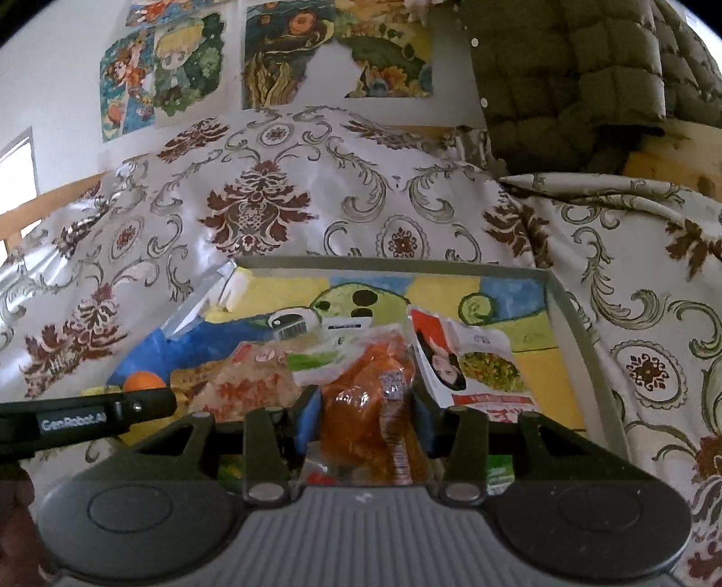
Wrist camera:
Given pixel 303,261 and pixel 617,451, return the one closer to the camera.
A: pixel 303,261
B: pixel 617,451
B
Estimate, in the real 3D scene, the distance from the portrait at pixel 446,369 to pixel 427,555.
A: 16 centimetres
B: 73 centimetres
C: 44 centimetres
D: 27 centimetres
A
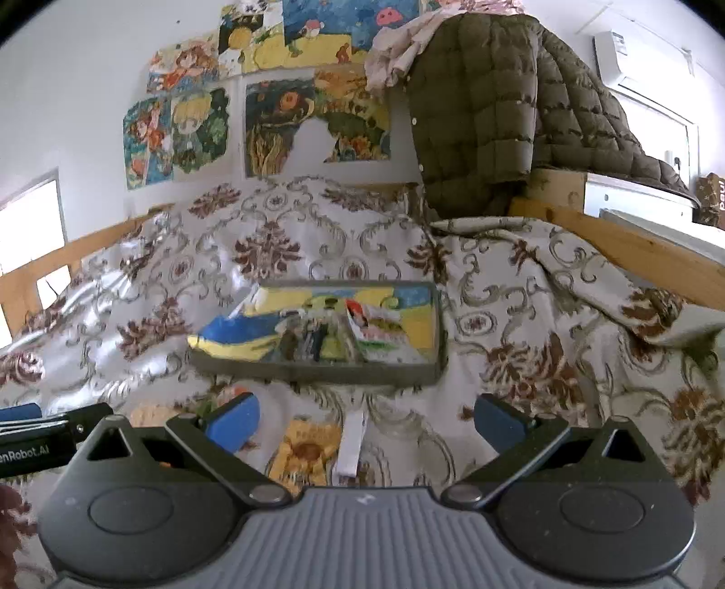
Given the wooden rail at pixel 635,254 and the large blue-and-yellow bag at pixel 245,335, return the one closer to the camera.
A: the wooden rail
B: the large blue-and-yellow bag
A
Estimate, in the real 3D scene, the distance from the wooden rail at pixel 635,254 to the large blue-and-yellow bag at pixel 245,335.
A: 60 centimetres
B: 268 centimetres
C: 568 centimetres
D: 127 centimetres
A
